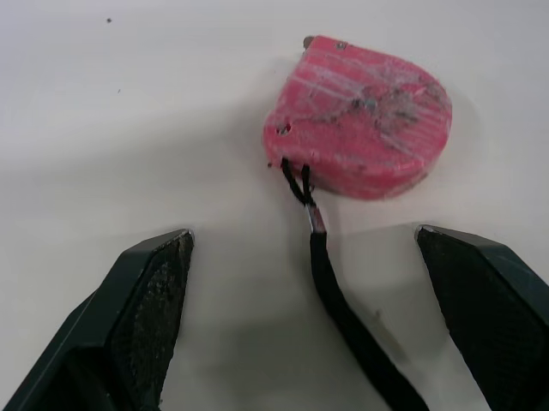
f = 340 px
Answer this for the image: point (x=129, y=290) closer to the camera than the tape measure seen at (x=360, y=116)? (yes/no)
yes

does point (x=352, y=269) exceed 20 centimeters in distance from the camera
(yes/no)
no

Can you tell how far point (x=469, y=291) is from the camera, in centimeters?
Estimated at 7.5 centimeters.

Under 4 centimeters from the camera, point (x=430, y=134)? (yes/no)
no

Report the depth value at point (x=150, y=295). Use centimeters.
7.1 centimeters, roughly.

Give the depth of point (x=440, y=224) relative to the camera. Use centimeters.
10.5 centimeters.

